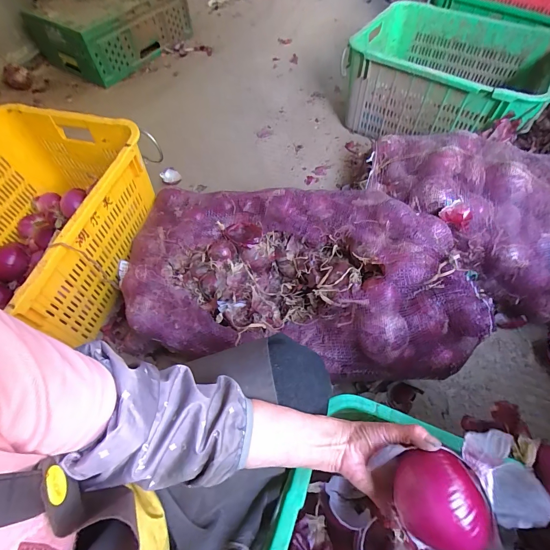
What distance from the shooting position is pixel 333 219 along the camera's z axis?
82.0cm

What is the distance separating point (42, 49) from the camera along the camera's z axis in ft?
4.67

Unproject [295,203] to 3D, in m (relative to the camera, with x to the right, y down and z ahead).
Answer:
(0.054, -0.184, 0.799)

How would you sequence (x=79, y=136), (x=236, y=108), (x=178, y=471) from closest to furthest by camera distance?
(x=178, y=471) < (x=79, y=136) < (x=236, y=108)

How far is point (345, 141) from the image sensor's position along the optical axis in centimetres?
119.0

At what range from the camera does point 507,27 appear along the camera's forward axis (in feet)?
3.31

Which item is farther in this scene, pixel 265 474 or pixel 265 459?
pixel 265 474

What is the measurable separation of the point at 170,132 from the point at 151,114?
135 mm

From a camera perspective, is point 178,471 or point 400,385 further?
point 400,385

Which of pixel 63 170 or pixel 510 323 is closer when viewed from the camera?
pixel 510 323

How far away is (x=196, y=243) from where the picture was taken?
0.86 meters

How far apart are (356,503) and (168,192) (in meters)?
0.85

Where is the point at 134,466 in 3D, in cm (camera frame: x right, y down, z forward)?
(-11.9, 16.1, 26.3)

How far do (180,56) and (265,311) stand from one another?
4.837 ft

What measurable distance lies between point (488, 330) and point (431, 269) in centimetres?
15.1

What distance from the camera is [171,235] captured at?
2.810 feet

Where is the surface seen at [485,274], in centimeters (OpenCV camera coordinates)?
(51.4, -0.1, 75.9)

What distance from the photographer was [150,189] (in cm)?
90.0

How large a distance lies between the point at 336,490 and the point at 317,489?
0.05 meters

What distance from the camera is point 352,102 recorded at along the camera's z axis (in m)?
1.11

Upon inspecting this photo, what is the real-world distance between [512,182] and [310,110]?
31.62 inches

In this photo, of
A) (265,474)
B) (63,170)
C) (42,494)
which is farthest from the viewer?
(63,170)

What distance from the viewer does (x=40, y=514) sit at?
0.19 meters
